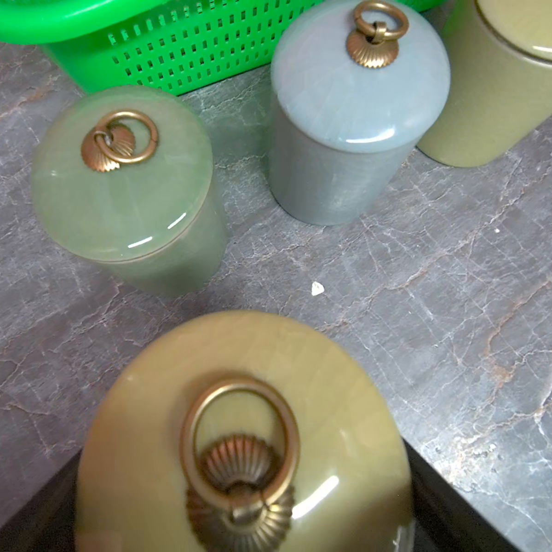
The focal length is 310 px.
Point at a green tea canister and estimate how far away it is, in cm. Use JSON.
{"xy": [125, 198], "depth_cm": 12.1}
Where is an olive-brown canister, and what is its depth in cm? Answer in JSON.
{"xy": [527, 50], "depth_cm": 14.0}
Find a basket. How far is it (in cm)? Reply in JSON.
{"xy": [175, 47], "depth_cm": 18.9}
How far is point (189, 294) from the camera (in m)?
0.206
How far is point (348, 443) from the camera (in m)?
0.068
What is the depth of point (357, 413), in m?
0.071
